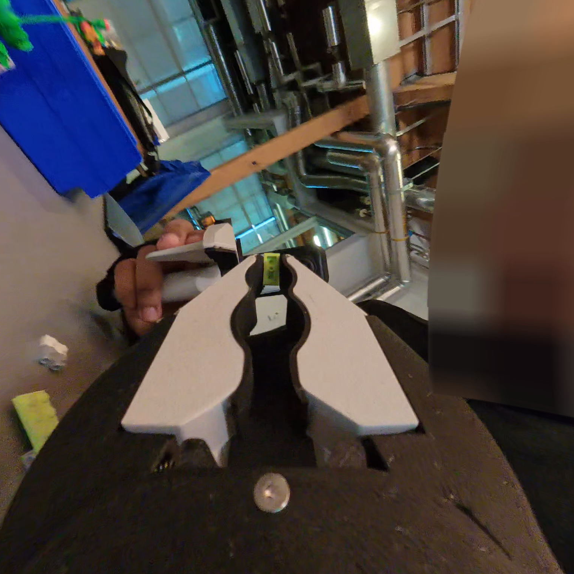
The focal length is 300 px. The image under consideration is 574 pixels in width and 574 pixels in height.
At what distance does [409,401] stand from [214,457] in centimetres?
4.5

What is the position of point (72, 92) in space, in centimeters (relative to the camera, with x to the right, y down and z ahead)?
(-21.7, -19.6, 29.5)

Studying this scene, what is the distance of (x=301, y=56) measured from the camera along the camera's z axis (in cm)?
388.9

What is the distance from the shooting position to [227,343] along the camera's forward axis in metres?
0.084

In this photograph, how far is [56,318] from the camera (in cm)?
20.6

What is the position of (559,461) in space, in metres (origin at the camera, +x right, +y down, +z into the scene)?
(0.216, 0.139, 0.248)

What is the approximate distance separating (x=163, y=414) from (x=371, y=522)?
0.045 m

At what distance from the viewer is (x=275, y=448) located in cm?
27.6

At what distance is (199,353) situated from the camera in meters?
0.081

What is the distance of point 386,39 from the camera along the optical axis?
7.694 ft

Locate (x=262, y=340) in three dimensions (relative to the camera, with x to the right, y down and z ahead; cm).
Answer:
(-3.5, 7.3, 41.1)

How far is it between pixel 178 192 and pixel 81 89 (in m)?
1.823

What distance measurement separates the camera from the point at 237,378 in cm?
7.4

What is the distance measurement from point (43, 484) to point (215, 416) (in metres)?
0.032

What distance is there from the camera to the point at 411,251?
11.769 ft

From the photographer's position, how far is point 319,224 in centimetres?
441.4

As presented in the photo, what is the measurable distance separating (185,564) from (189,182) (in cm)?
220.3
